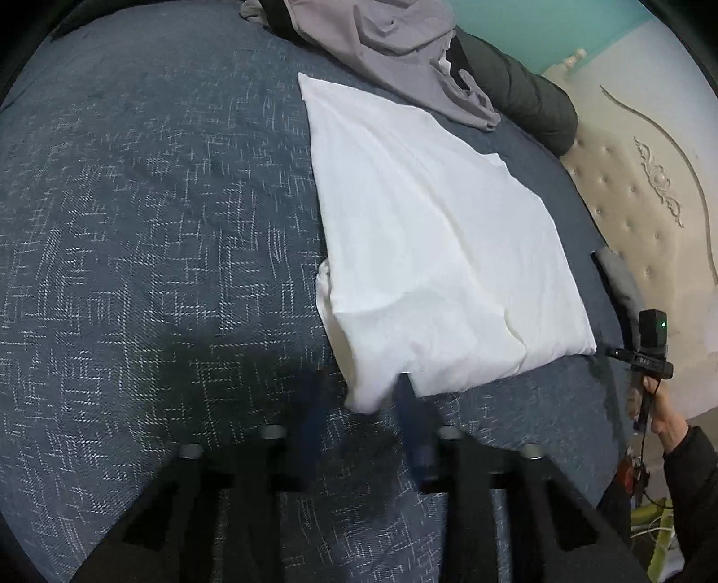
Prompt: Compared with the surface at (388,164), is the surface at (428,393) closer to the camera?
A. No B. Yes
Response: B

Prompt: The surface at (523,249): less than 10 cm from camera?
A. Yes B. No
Response: B

Prompt: If you measured from the camera, how much farther would the surface at (382,296) be than the surface at (277,290)?
A. 2.3 cm B. 4.7 cm
Response: A

Prompt: How far does the camera sit from the surface at (210,152)?
A. 12.2 cm B. 24.4 cm
Response: A

Prompt: The surface at (210,152) is how far from the surface at (233,324)?
A. 4.8 cm B. 7.0 cm C. 15.0 cm D. 10.3 cm
Response: D

Prompt: What is the distance between the camera and the surface at (233,324)?
A. 44.1 cm B. 91.4 cm C. 21.3 cm D. 10.3 cm
Response: D

